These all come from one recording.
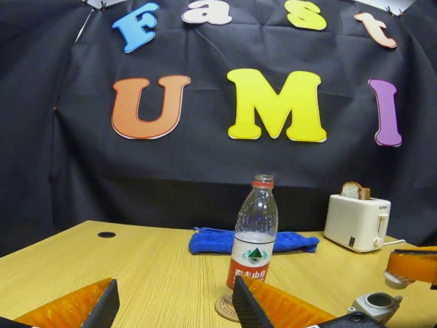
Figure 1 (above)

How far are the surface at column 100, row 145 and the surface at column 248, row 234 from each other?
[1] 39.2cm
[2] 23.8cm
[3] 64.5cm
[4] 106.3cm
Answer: 3
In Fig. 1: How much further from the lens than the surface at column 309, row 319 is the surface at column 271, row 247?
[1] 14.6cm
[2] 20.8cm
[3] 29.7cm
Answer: 2
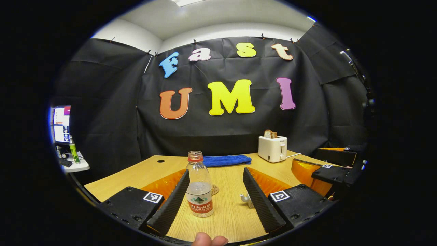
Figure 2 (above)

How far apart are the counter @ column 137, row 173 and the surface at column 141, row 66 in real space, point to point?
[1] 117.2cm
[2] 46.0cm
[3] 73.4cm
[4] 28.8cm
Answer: 1
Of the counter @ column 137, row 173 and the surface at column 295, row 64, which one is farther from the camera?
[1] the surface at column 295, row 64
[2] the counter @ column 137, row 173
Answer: 1
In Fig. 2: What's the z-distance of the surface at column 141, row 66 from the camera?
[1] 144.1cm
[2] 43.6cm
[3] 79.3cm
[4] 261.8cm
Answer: 3
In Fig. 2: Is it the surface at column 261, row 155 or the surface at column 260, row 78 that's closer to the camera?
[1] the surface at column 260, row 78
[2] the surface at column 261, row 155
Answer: 2
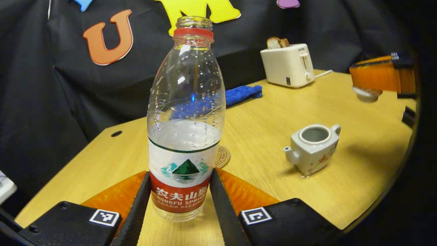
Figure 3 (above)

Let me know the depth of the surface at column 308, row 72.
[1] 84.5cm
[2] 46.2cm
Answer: 2
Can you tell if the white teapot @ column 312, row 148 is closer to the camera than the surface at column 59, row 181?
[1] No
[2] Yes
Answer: 2
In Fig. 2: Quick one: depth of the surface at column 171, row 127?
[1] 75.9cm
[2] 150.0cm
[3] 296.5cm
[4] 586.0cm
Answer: 1
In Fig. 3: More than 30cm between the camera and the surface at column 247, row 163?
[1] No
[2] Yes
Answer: 1
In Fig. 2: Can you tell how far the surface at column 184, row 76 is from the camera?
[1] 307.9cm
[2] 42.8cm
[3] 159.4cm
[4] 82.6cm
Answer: 4
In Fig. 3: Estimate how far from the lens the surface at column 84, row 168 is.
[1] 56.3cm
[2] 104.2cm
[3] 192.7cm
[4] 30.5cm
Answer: 4
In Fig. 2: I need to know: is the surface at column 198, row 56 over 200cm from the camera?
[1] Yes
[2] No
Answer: 2
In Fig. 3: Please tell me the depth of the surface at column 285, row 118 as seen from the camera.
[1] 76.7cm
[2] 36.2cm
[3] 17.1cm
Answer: 2
